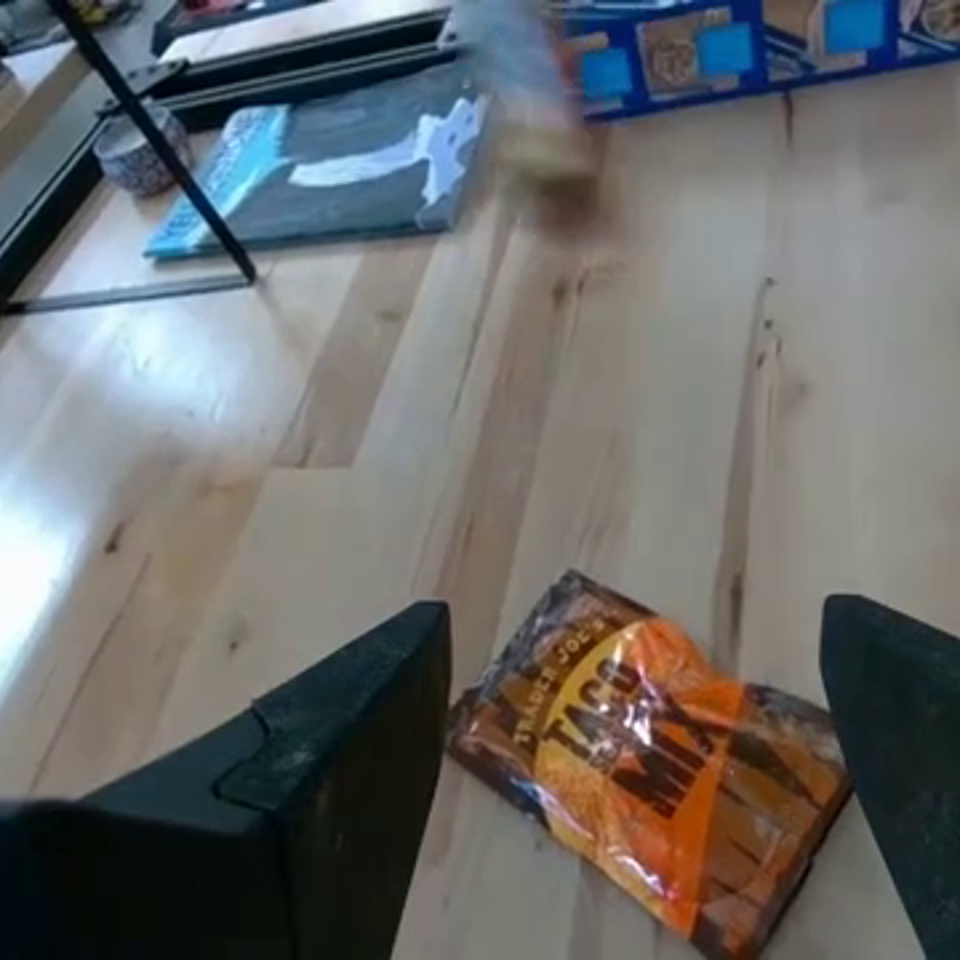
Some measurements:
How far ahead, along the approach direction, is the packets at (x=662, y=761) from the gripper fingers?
11.4 centimetres.
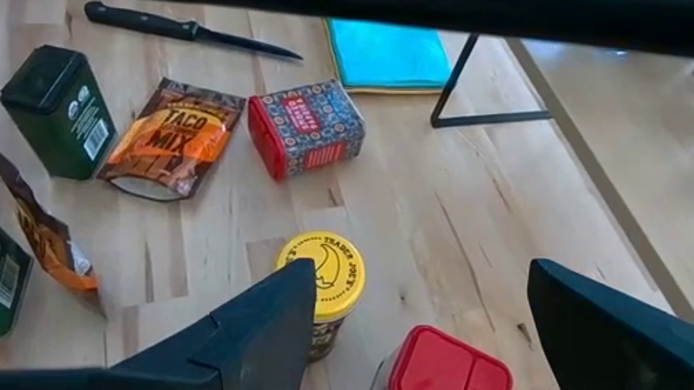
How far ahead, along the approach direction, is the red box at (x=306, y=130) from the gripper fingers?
26.5 centimetres.
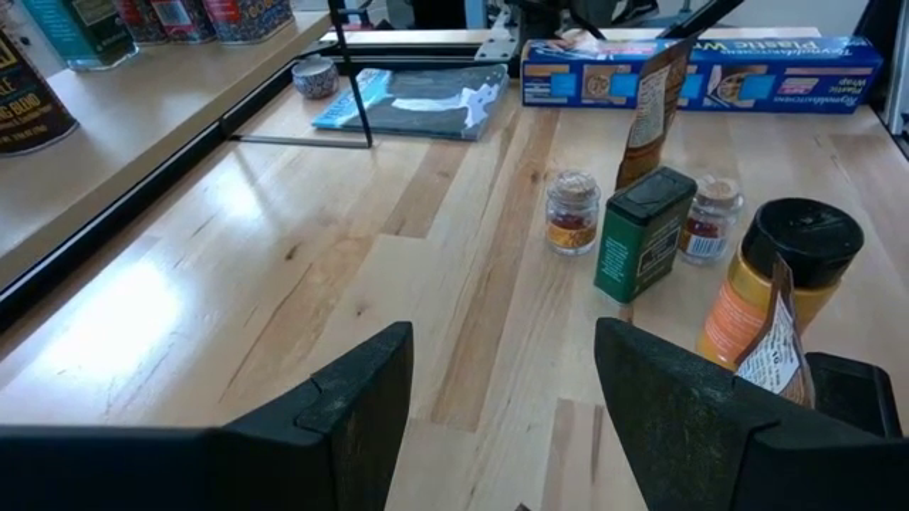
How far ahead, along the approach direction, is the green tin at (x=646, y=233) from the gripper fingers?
17.8 centimetres.
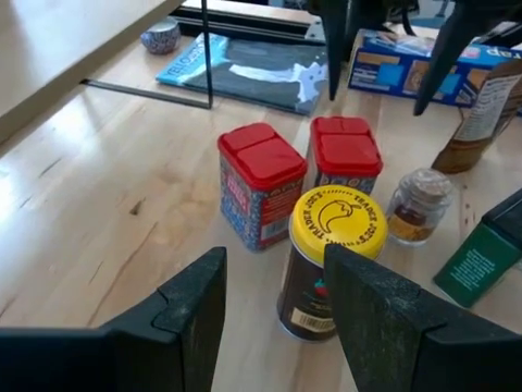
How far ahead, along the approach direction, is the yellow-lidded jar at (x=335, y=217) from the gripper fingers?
7.1 centimetres.
